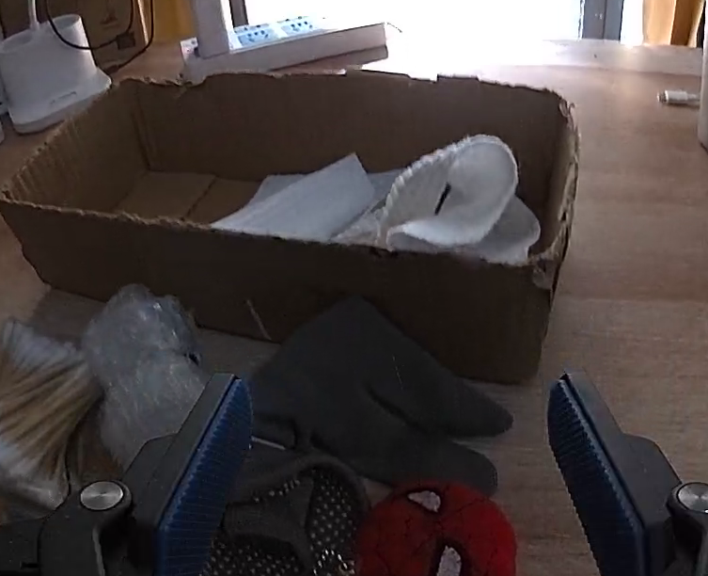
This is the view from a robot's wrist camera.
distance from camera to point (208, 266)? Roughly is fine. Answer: 0.21 m
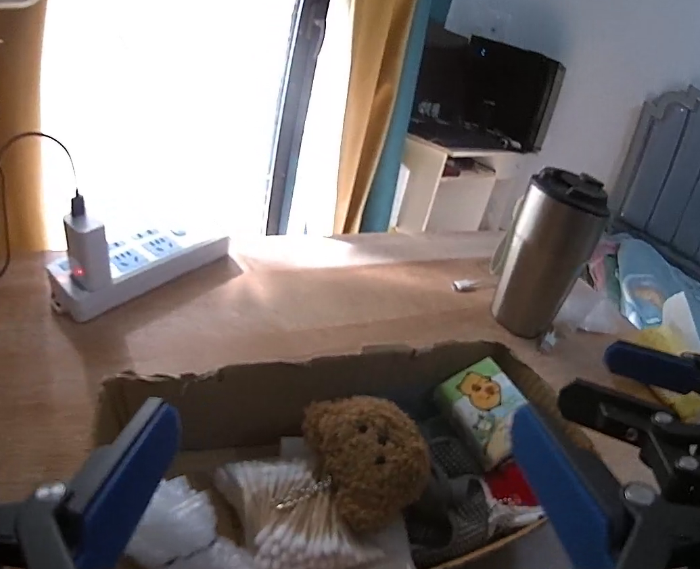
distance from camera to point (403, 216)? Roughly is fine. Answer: 1.37 m
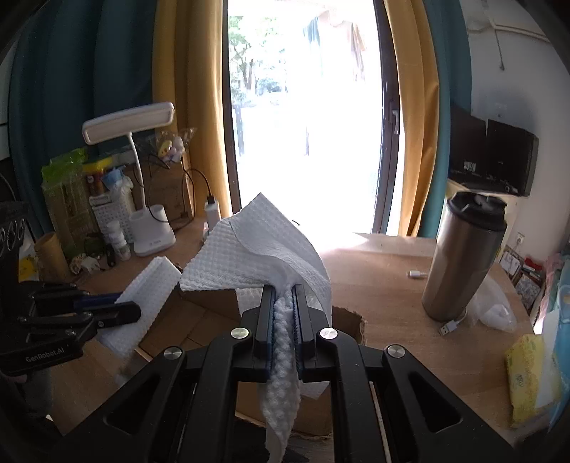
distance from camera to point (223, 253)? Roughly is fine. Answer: 0.13 m
